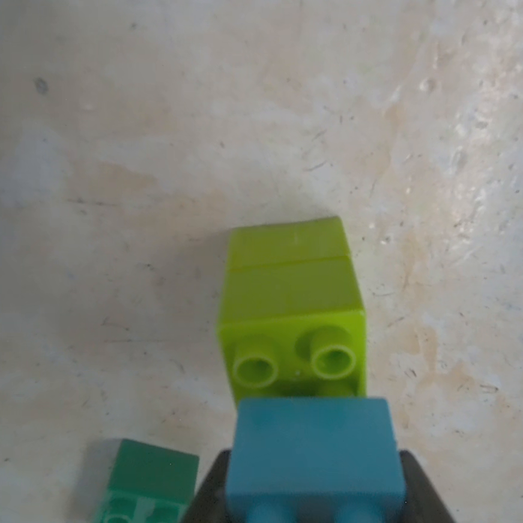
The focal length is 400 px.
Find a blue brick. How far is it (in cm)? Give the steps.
Location: (316, 486)
Opposite edges: (226, 479), (403, 479)
Size in pixels = 403 - 226 = 177 px
Actual size ~ 3.1 cm
Depth = focal length * actual size / size in pixels = 400 * 3.1 / 177 = 7.0 cm
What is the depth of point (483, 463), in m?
0.18
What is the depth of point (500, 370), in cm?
15.1
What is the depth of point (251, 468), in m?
0.07
